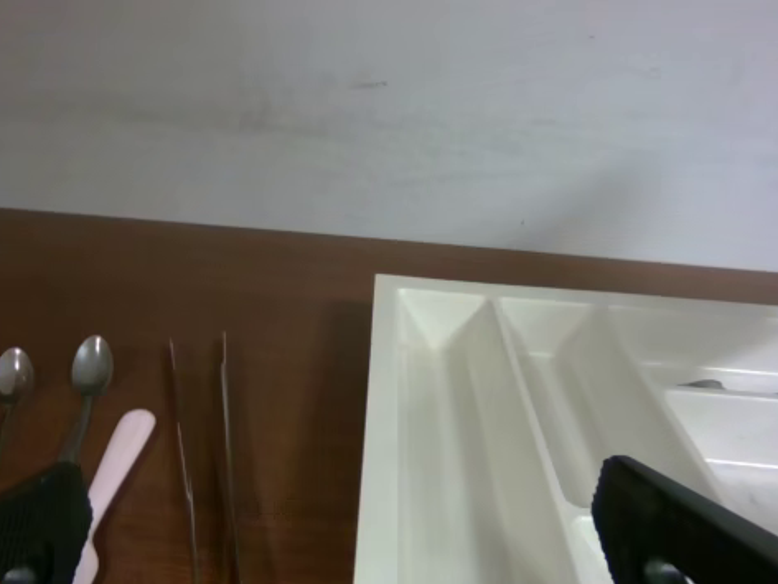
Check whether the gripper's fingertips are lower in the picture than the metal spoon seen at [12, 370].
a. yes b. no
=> a. yes
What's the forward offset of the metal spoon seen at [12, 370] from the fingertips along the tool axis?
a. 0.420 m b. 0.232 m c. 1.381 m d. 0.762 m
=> b. 0.232 m
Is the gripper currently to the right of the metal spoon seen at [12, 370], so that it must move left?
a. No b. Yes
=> b. Yes
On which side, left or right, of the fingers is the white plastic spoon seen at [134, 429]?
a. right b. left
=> b. left
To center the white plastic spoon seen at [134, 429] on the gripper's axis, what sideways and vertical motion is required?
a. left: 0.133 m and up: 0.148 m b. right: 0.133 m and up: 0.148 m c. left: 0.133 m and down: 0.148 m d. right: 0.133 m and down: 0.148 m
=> c. left: 0.133 m and down: 0.148 m
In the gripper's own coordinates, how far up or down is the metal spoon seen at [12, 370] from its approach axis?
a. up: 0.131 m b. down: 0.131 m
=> b. down: 0.131 m
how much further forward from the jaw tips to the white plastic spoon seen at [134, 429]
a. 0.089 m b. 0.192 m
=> b. 0.192 m
